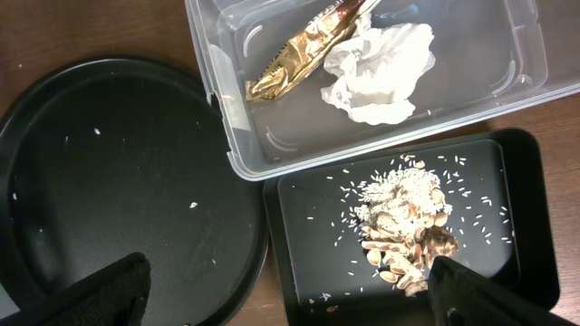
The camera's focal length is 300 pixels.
- You're looking through the wrist camera. How would you move to aim straight at the wrapper seen at (299, 55)? No need to be exact. Answer in a sentence.
- That's 0.01 metres to the right and 0.05 metres up.
- Whether the scraps seen at (404, 225) is to the gripper's right. True or false?
- true
- What's the approach-axis offset to the scraps seen at (404, 225) from the fingertips? No need to be exact. Tell me briefly.
- Looks like 0.19 metres.
- How far is the wrapper seen at (299, 55) beyond where the jaws currently end, along the gripper axis? No need to be exact. Tell me briefly.
- About 0.26 metres.
